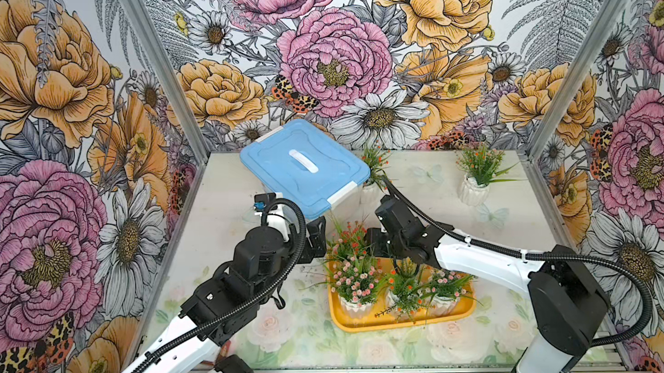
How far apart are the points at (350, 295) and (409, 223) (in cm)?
20.9
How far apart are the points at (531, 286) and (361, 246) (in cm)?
39.9
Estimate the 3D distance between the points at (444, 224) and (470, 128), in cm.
66.0
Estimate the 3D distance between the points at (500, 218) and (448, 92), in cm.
42.7
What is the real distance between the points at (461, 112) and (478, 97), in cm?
7.4
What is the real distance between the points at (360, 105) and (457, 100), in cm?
31.2
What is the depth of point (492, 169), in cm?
101.4
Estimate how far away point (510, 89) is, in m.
1.089
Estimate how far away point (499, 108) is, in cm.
114.3
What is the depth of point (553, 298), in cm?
45.3
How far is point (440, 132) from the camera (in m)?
1.225
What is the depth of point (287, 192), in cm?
89.7
